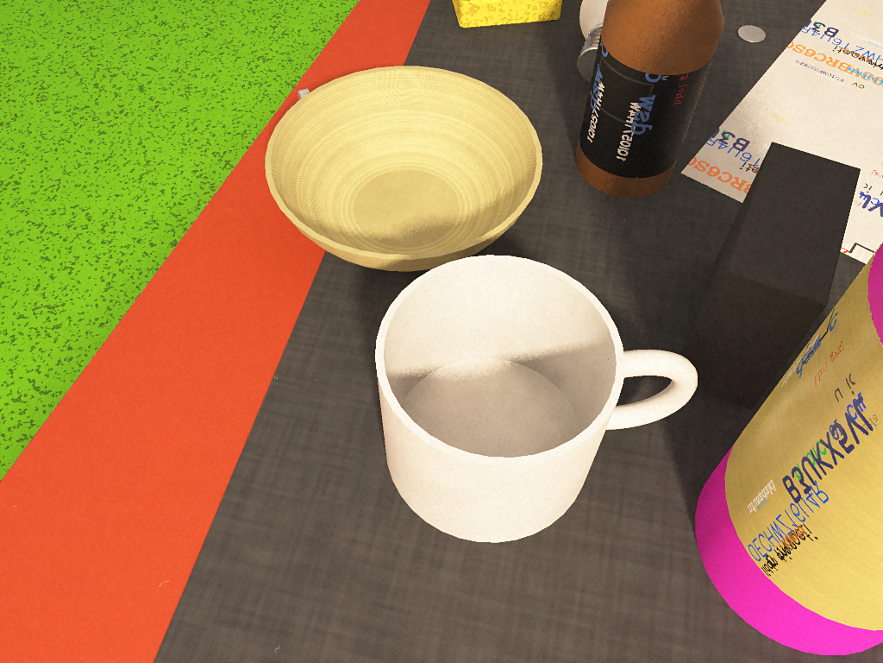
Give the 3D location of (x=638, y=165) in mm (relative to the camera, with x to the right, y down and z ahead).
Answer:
(105, -88, 407)

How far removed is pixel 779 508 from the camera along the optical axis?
0.247m

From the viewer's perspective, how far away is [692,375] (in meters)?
0.296

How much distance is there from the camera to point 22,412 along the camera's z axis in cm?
140.8

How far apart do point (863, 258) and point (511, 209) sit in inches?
7.47

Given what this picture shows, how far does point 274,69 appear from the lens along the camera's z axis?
197.5 cm

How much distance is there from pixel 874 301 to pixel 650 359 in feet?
0.336

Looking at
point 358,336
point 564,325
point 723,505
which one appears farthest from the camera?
point 358,336

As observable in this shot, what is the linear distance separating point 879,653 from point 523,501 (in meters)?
0.151

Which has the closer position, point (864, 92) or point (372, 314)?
point (372, 314)

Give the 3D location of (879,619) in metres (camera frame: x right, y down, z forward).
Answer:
(0.143, 0.094, 0.250)

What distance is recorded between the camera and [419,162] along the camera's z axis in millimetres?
435

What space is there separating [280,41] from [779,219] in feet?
6.440

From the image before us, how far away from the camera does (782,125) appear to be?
1.517ft

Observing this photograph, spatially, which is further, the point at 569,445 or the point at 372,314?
the point at 372,314

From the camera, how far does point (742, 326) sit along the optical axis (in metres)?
0.312

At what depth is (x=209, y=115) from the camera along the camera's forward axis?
1.873 metres

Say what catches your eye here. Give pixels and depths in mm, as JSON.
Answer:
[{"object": "coin", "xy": [751, 34], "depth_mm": 510}, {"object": "mug", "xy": [505, 394], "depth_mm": 351}]
